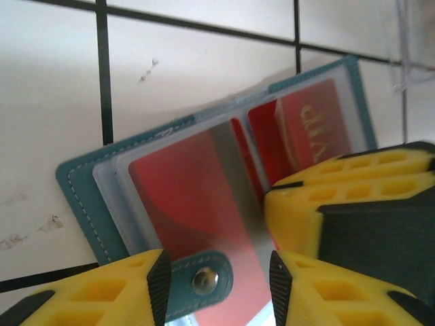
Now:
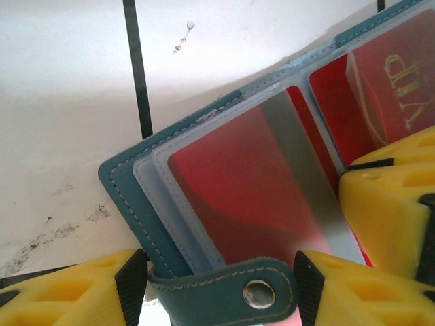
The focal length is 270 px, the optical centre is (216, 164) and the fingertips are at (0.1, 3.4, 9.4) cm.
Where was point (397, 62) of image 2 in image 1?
[310, 111]
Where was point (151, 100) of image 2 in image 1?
[115, 117]
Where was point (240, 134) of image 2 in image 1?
[194, 151]
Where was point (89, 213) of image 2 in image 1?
[40, 223]
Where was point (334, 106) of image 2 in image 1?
[266, 137]
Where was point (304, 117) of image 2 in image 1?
[241, 143]
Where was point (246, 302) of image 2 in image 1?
[194, 290]
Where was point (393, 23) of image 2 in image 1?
[308, 83]
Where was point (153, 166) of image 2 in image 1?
[113, 171]
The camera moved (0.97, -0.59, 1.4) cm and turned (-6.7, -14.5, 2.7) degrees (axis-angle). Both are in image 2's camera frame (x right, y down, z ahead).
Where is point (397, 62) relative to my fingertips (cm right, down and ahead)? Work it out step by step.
Match in image 1: (310, 111)
Lens distortion: small
Corrected for the turn = (310, 111) rotated by (6.7, 14.5, -2.7) degrees = (397, 60)
Disparity in y = 60 − 62 = -2 px, too small to triangulate
Depth ≈ 9.9 cm
Right of the camera = (x − centre x) × depth ÷ focal length = (397 − 216) × 9.9 ÷ 270 = 6.6 cm
Down from the camera = (y − centre y) × depth ÷ focal length = (62 − 164) × 9.9 ÷ 270 = -3.7 cm
From the fingertips = (right, down, depth) − fingertips = (6.6, -3.7, 9.9) − (0.1, 3.4, 9.4) = (6.5, -7.1, 0.5) cm
Is that point where the fingertips would close? no
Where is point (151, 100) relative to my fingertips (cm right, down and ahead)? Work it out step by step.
Match in image 1: (115, 117)
Lens distortion: small
Corrected for the turn = (115, 117) rotated by (6.7, 14.5, -2.7) degrees = (183, 91)
Disparity in x = 183 − 151 = 32 px
Pixels from centre = 183 − 216 = -33 px
Depth = (focal length × move right − pixels from centre × move ahead) ÷ disparity = (270 × 0.97 − (-33) × 1.4) ÷ 32 = (261.9 − (-46.2)) ÷ 32 = 308.1 ÷ 32 = 9.6 cm
Right of the camera = (x − centre x) × depth ÷ focal length = (151 − 216) × 9.6 ÷ 270 = -2.3 cm
Down from the camera = (y − centre y) × depth ÷ focal length = (100 − 164) × 9.6 ÷ 270 = -2.3 cm
From the fingertips = (right, down, depth) − fingertips = (-2.3, -2.3, 9.6) − (0.1, 3.4, 9.4) = (-2.4, -5.7, 0.2) cm
Is that point where the fingertips would close? no
